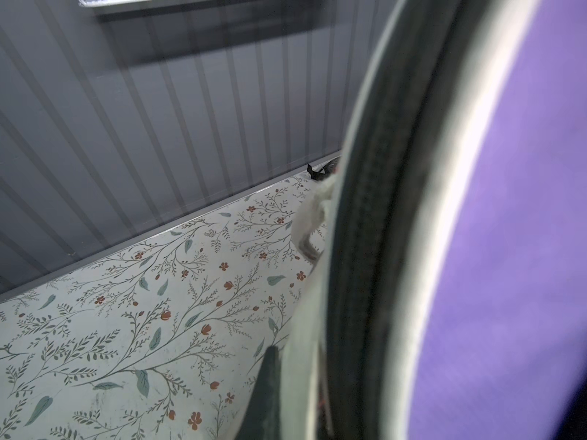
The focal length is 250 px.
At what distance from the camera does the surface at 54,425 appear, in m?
around 0.295 m
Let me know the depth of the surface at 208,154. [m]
around 0.503 m
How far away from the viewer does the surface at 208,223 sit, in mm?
around 518 mm
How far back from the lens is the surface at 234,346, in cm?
around 35.8 cm
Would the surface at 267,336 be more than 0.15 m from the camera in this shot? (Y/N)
Y
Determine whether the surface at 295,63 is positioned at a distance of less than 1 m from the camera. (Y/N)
Y
